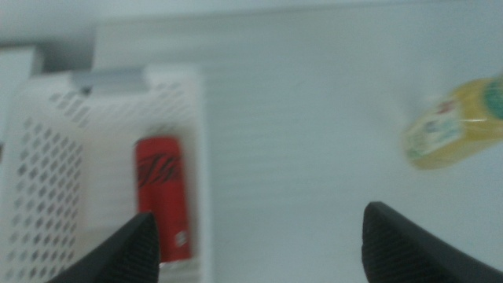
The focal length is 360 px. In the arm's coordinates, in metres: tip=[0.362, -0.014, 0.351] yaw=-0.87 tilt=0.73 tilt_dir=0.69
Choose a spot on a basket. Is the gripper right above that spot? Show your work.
Basket: at (82, 114)
Going straight down, the gripper lands at: (259, 264)
Error right in the image ≈ -0.186 m
Error up in the image ≈ 0.158 m
Image right, in the arm's axes = (cos(yaw), sin(yaw)) = (cos(-0.87), sin(-0.87)) = (0.645, -0.764)
Image up, in the arm's axes = (-sin(yaw), cos(yaw)) = (0.764, 0.645)
Move = error right × image right + error up × image up = -0.186 × (0.645, -0.764) + 0.158 × (0.764, 0.645) = (0.001, 0.244) m
New position = tip + move = (0.362, -0.014) + (0.001, 0.244) = (0.363, 0.230) m
Distance to move = √(0.001² + 0.244²) = 0.244 m
Lined up (within 0.02 m)? 0.244 ≥ 0.02, so no
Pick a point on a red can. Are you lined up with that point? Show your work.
Red can: at (159, 164)
Going straight down, the gripper lands at: (259, 264)
Error right in the image ≈ -0.109 m
Error up in the image ≈ 0.109 m
Image right, in the arm's axes = (cos(yaw), sin(yaw)) = (cos(-0.87), sin(-0.87)) = (0.645, -0.764)
Image up, in the arm's axes = (-sin(yaw), cos(yaw)) = (0.764, 0.645)
Move = error right × image right + error up × image up = -0.109 × (0.645, -0.764) + 0.109 × (0.764, 0.645) = (0.013, 0.154) m
New position = tip + move = (0.362, -0.014) + (0.013, 0.154) = (0.375, 0.140) m
Distance to move = √(0.013² + 0.154²) = 0.155 m
Lined up (within 0.02 m)? 0.155 ≥ 0.02, so no
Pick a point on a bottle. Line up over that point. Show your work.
Bottle: at (458, 129)
Going straight down, the gripper lands at: (259, 264)
Error right in the image ≈ 0.194 m
Error up in the image ≈ 0.112 m
Image right, in the arm's axes = (cos(yaw), sin(yaw)) = (cos(-0.87), sin(-0.87)) = (0.645, -0.764)
Image up, in the arm's axes = (-sin(yaw), cos(yaw)) = (0.764, 0.645)
Move = error right × image right + error up × image up = 0.194 × (0.645, -0.764) + 0.112 × (0.764, 0.645) = (0.211, -0.076) m
New position = tip + move = (0.362, -0.014) + (0.211, -0.076) = (0.573, -0.090) m
Distance to move = √(0.211² + (-0.076)²) = 0.224 m
Lined up before the move (within 0.02 m)? 0.224 ≥ 0.02, so no
